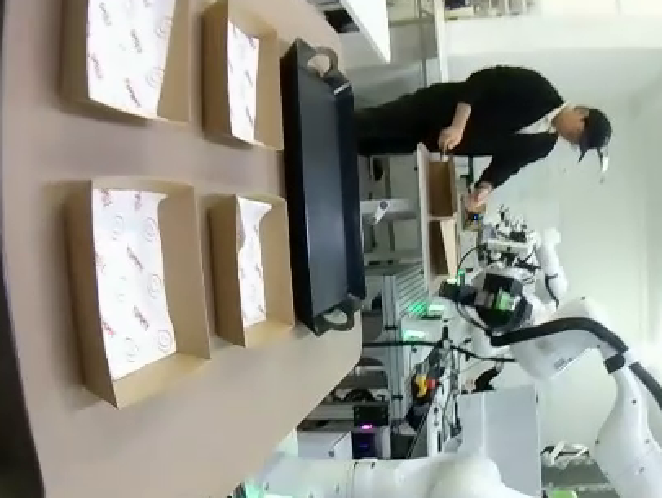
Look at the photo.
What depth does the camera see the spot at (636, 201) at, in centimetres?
426.2
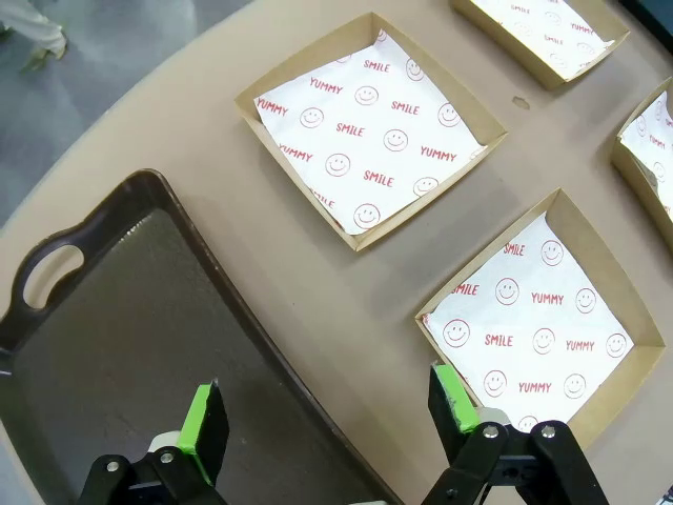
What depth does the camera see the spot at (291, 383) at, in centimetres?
24.2
